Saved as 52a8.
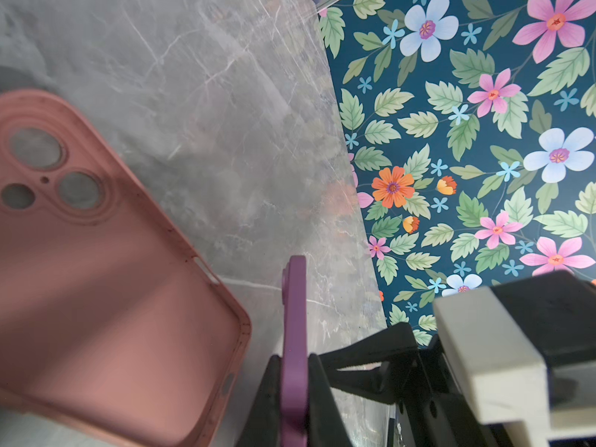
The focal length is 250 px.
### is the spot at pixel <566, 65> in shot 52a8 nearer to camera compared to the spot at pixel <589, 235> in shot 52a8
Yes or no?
Yes.

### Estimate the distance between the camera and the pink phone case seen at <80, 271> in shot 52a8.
Around 3.7in.

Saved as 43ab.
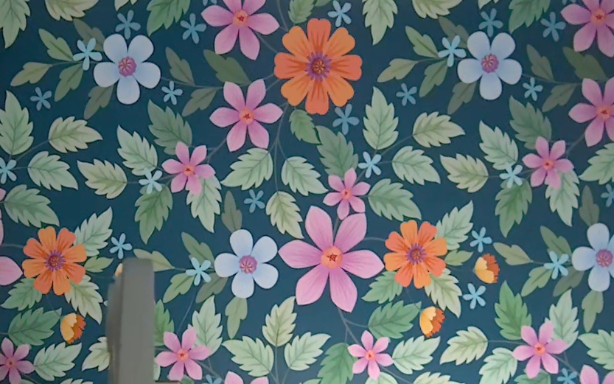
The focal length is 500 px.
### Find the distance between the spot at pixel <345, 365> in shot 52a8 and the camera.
Around 6.3in.

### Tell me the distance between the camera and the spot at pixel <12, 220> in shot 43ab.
Around 22.8in.

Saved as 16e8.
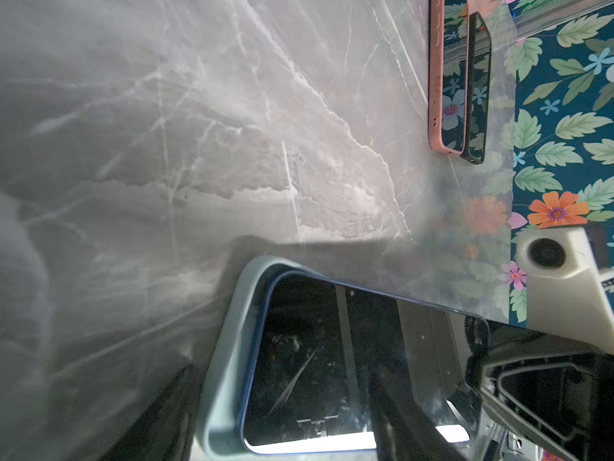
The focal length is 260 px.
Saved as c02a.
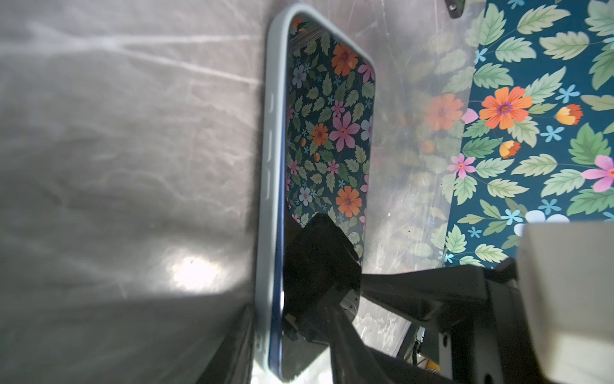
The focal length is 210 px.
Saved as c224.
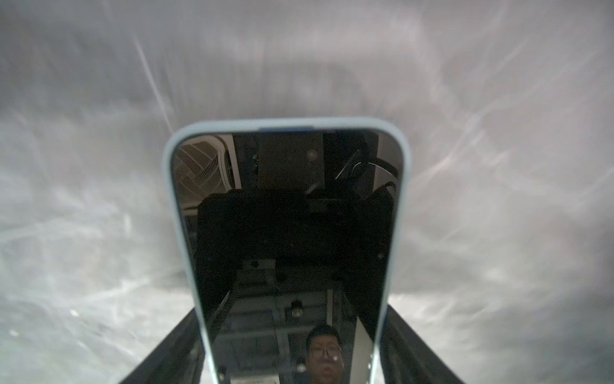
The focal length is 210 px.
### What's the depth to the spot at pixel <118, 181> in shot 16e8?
Around 3.0in.

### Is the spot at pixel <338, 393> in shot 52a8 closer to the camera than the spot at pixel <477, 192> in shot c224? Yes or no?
No.

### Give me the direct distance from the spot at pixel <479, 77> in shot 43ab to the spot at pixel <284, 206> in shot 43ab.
Around 12.4in.

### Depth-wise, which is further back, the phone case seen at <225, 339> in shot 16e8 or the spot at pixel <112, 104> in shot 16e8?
The phone case seen at <225, 339> in shot 16e8.

